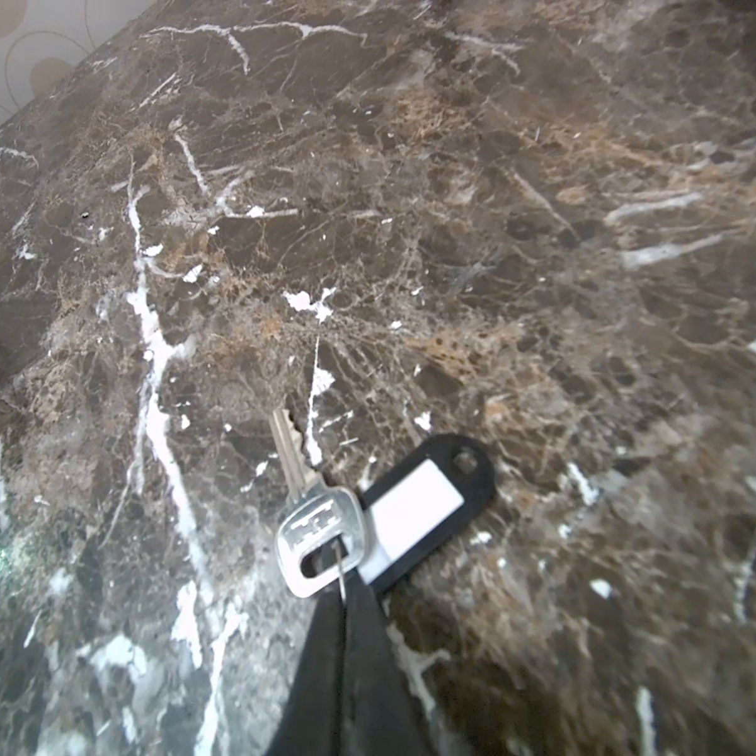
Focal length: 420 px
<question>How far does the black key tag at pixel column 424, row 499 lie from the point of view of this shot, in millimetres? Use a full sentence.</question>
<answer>The distance from the camera to the black key tag at pixel column 424, row 499 is 104 mm.</answer>
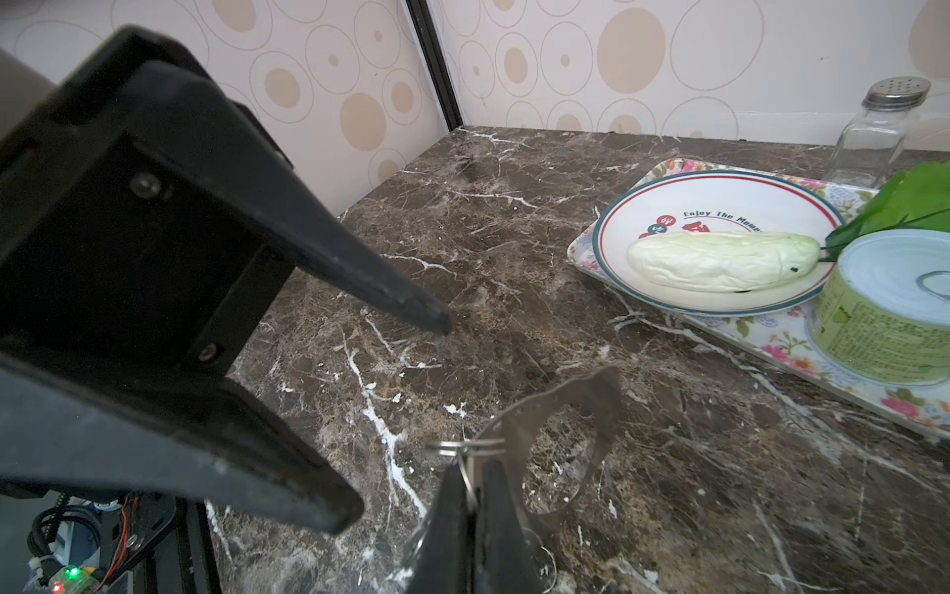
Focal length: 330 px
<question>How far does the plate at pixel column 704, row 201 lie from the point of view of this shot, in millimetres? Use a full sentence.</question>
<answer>The distance from the camera to the plate at pixel column 704, row 201 is 363 mm.</answer>
